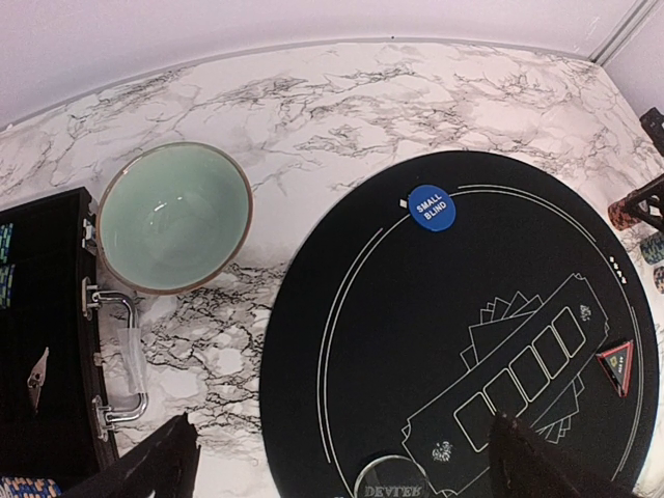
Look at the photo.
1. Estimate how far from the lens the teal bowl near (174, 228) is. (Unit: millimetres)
260 millimetres.
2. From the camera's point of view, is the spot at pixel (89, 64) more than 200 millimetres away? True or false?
True.
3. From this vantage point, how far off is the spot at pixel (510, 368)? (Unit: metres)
0.285 metres.
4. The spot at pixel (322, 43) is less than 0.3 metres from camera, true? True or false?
False.
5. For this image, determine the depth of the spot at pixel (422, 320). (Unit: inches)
11.4 inches.
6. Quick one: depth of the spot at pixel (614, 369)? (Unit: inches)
11.6 inches.
